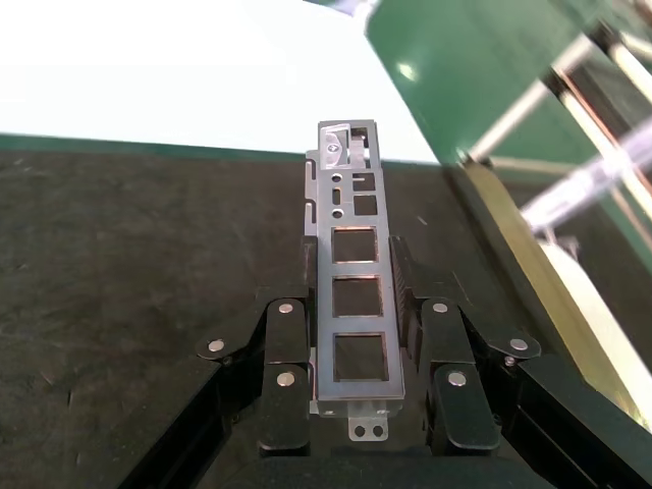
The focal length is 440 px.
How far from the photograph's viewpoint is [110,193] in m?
0.23

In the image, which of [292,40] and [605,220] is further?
[605,220]

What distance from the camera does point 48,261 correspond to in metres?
0.20

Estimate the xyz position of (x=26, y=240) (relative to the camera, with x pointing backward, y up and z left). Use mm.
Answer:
(-195, 2, 132)

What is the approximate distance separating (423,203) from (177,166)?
17.8cm

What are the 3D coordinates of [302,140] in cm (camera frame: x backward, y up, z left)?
(-49.0, 11.5, 2.6)

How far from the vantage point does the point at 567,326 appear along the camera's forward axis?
0.31 meters

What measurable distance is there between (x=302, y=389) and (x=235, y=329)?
0.098ft

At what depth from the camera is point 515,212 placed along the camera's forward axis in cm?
37.0

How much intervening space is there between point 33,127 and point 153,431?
0.879 feet

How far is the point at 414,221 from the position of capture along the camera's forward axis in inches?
12.62

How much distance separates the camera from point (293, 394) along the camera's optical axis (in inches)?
3.59

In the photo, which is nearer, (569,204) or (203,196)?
(203,196)

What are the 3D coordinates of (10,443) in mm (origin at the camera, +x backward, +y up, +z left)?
(-154, -70, 111)

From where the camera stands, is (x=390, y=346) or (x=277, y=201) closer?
(x=390, y=346)

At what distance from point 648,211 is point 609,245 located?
1.873 feet

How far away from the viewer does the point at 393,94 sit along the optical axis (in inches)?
26.07

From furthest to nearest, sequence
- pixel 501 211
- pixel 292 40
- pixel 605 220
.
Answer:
1. pixel 605 220
2. pixel 292 40
3. pixel 501 211

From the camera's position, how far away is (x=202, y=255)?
0.23 m

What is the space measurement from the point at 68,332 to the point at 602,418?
0.617 feet

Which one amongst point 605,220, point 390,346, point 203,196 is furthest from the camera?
point 605,220

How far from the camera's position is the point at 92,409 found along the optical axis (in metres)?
0.17

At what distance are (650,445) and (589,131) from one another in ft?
3.01
